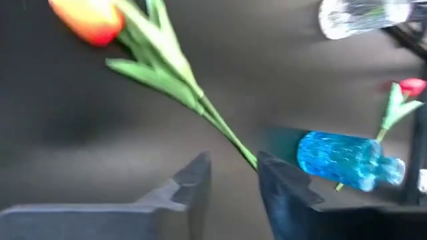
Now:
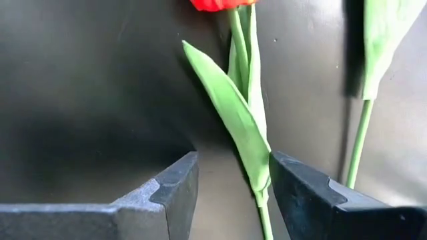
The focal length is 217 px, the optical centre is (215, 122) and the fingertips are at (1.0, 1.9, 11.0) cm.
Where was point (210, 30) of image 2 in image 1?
[113, 45]
